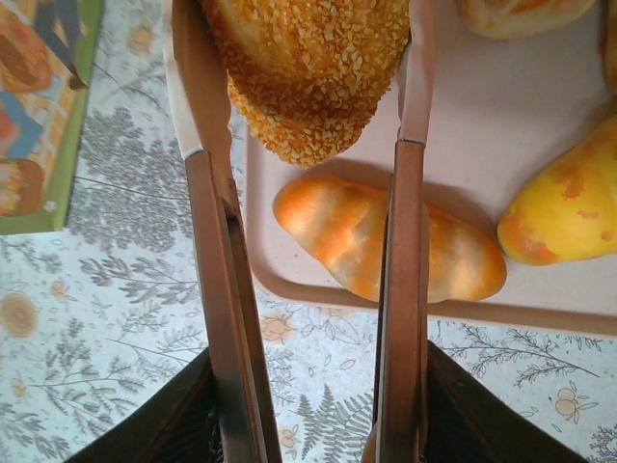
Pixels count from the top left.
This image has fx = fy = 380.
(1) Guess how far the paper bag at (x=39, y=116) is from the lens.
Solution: From the viewpoint of this photo, the paper bag at (x=39, y=116) is 26.9 cm away.
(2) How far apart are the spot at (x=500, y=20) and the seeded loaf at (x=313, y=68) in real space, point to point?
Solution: The distance from the spot at (x=500, y=20) to the seeded loaf at (x=313, y=68) is 11.4 cm.
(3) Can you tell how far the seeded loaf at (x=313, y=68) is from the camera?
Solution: The picture puts the seeded loaf at (x=313, y=68) at a depth of 11.6 cm.
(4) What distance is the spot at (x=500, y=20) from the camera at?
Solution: Looking through the camera, the spot at (x=500, y=20) is about 17.2 cm away.
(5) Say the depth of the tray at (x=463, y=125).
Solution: Along the camera's viewing axis, the tray at (x=463, y=125) is 20.9 cm out.
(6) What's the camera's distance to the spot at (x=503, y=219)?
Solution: The scene depth at the spot at (x=503, y=219) is 19.6 cm.
